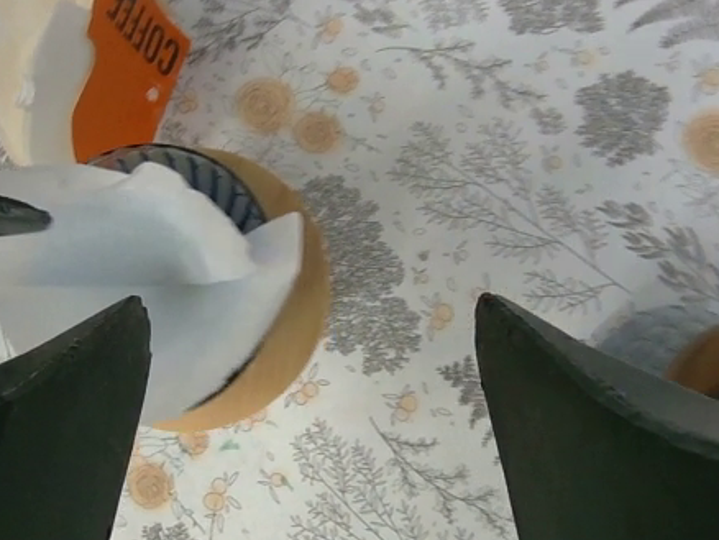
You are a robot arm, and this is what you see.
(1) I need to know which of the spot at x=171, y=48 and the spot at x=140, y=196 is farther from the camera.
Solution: spot at x=171, y=48
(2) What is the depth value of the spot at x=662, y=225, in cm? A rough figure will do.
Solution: 41
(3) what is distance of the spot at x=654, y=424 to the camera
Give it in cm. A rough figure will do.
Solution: 8
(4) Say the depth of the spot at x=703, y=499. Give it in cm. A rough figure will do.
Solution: 7
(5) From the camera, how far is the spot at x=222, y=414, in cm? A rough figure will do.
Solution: 25
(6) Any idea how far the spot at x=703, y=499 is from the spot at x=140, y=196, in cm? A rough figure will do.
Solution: 17
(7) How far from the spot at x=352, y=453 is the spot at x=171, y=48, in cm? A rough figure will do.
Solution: 29
